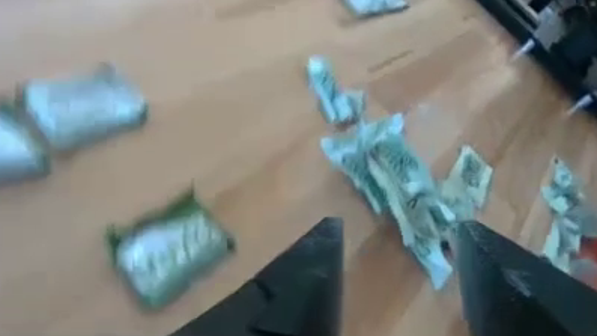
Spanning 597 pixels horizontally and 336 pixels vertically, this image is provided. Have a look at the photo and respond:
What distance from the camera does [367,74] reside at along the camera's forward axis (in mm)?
399

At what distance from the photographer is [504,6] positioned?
0.651 metres

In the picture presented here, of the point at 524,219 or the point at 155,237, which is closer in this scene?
the point at 155,237

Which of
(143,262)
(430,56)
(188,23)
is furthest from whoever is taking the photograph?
(430,56)

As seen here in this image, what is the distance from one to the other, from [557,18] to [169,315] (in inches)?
25.82

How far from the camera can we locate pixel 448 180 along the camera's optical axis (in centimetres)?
36.1

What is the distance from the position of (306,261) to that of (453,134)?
0.352m

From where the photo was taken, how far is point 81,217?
8.67 inches

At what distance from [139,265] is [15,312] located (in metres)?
0.046

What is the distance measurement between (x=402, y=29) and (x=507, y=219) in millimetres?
221

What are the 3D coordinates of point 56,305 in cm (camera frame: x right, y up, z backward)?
(-9.0, -5.1, -19.6)

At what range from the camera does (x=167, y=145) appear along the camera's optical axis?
263 millimetres

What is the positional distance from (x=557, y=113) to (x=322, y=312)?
0.577 m

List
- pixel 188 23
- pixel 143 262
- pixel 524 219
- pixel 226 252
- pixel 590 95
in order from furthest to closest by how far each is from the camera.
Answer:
pixel 590 95 → pixel 524 219 → pixel 188 23 → pixel 226 252 → pixel 143 262

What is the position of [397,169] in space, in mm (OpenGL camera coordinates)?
(66, -1, -318)

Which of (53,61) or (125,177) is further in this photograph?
(53,61)

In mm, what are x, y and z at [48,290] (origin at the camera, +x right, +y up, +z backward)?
(-93, -46, -198)

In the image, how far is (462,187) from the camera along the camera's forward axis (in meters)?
0.364

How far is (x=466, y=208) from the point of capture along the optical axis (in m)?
0.350

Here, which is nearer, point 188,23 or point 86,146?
point 86,146

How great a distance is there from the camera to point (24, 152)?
0.225m

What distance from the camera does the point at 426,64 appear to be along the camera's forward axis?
46.2cm
